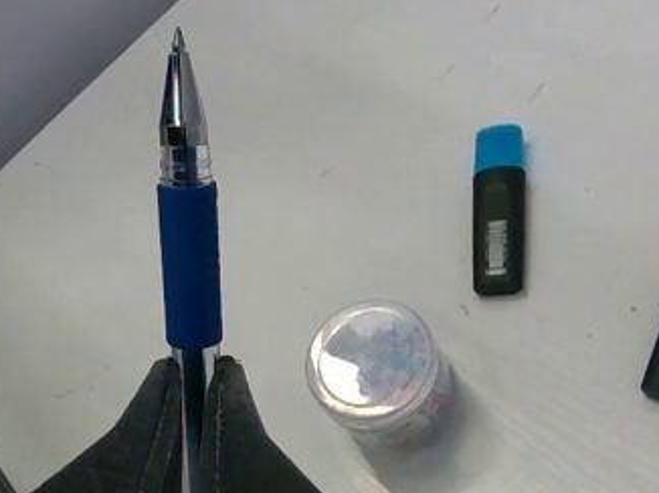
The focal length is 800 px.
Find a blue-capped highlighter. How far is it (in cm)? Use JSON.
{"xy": [502, 146], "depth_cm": 43.0}
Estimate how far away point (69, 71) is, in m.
0.742
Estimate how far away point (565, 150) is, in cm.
42.9
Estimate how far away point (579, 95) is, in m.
0.447
